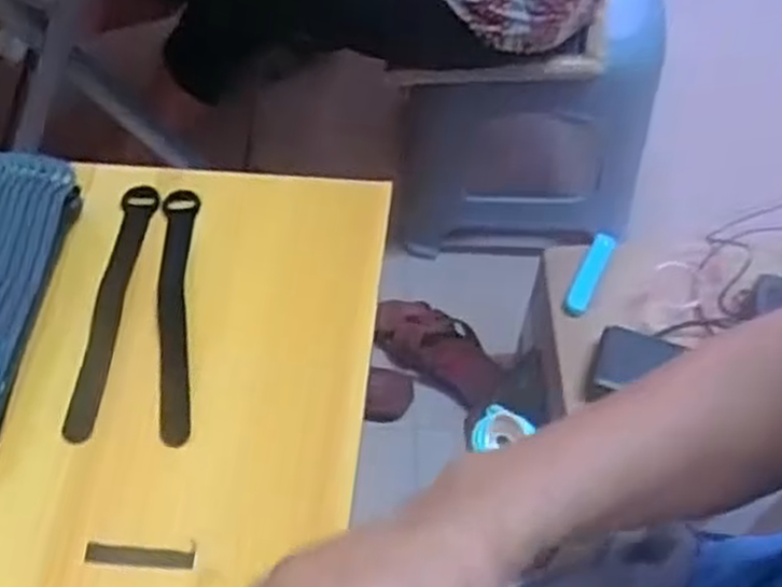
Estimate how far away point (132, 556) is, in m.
0.471
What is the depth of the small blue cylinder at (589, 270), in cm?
84.9
